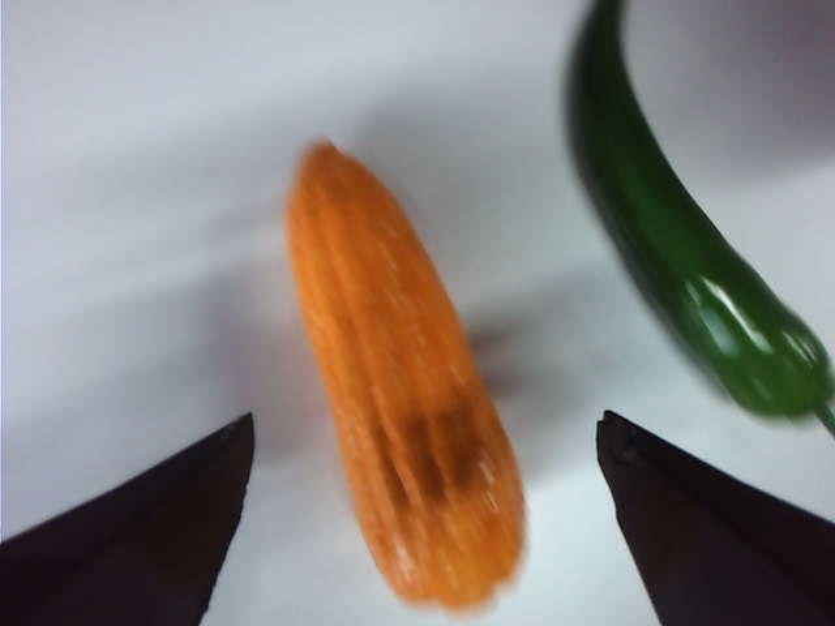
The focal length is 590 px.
To line the gripper up with the cucumber located at (679,247), it should move 0.077 m right and 0.027 m up.
Measured at the fingertips, my distance to the corn located at (399,393) is 0.023 m.
Measured from the camera, the cucumber located at (679,247) is 0.181 m away.
